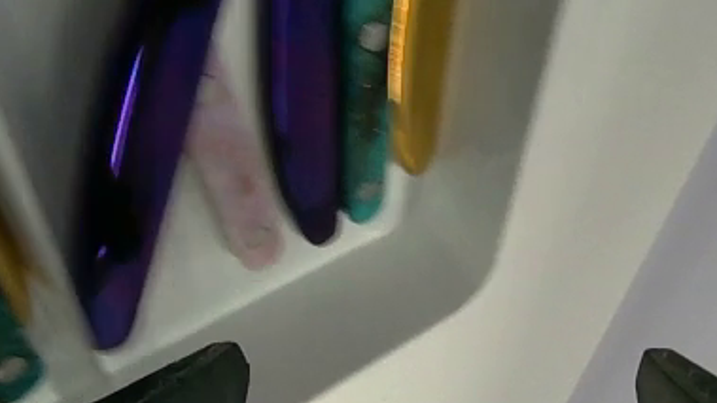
In the left-right direction, how far is the white tray near <524, 38> from the fingers, in inches? Use a full sentence.
=> The left/right gap between the gripper fingers and the white tray near <524, 38> measures 0.7 inches to the right.
How far ahead along the tool axis is the white tray near <524, 38> from the TCP, in inches? Use a full sentence.
=> Along the tool axis, the white tray near <524, 38> sits beyond the tool tip by 2.2 inches.
